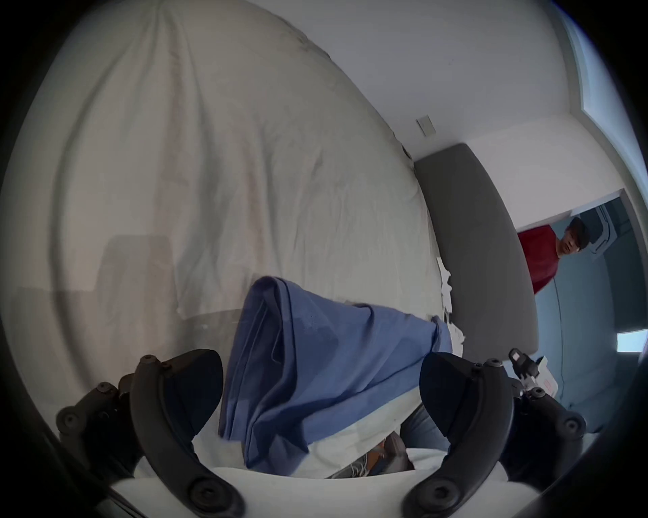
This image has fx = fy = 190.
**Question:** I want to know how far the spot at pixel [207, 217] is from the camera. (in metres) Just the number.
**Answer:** 0.118

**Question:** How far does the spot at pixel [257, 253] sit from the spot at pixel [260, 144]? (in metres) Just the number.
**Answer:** 0.121

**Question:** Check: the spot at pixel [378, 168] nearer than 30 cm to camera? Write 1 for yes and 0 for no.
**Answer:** 0

